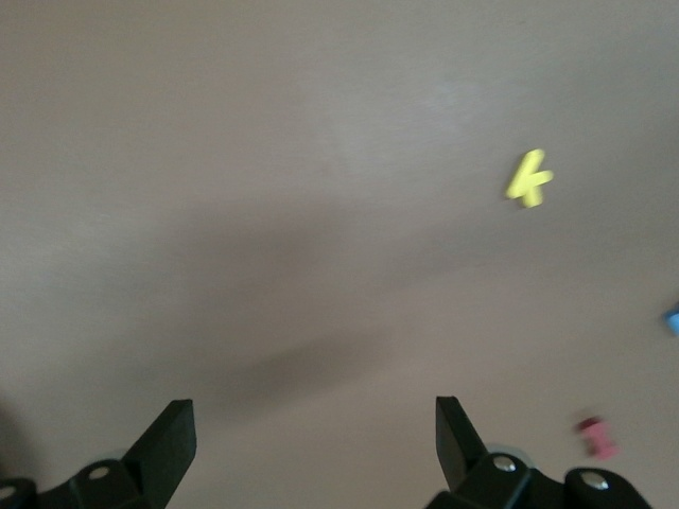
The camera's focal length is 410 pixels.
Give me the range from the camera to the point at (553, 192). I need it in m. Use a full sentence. The distance from the camera to the point at (553, 192) is 0.281 m.
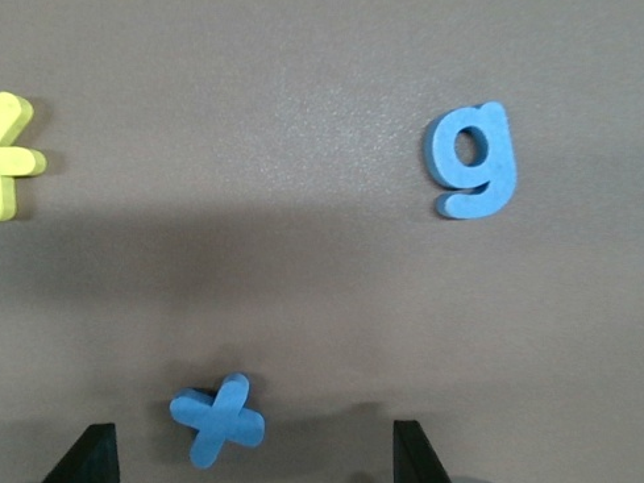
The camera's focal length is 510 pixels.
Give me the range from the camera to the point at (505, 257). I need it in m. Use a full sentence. The distance from the camera to the point at (505, 257) is 0.163 m.
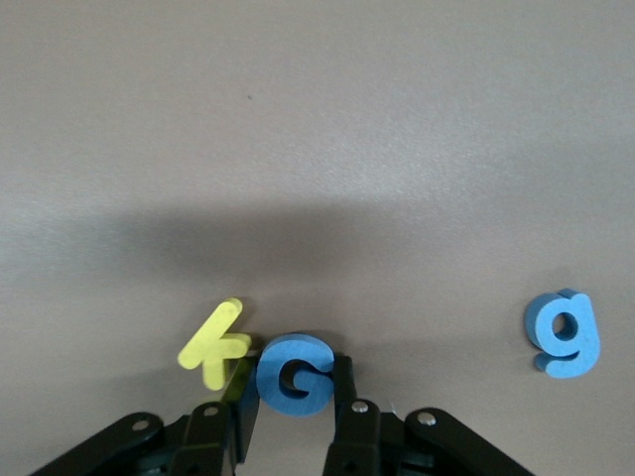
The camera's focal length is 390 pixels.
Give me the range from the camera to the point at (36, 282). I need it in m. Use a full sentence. The distance from the camera to the point at (36, 282) is 0.157 m.
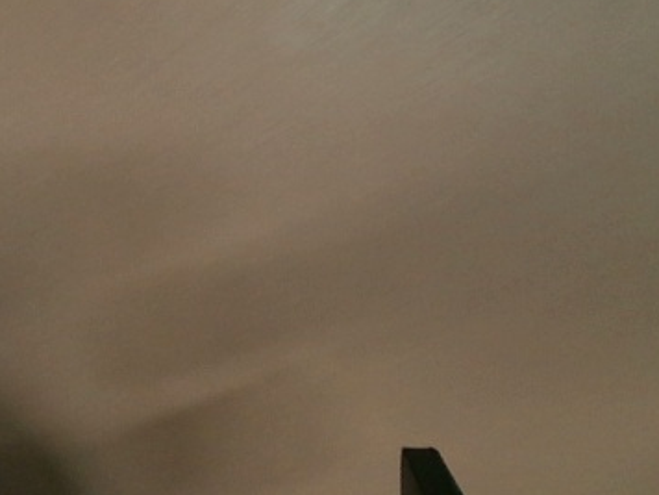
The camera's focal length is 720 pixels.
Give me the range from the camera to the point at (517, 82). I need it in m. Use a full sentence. The distance from the camera to the point at (517, 82) is 0.223 m.
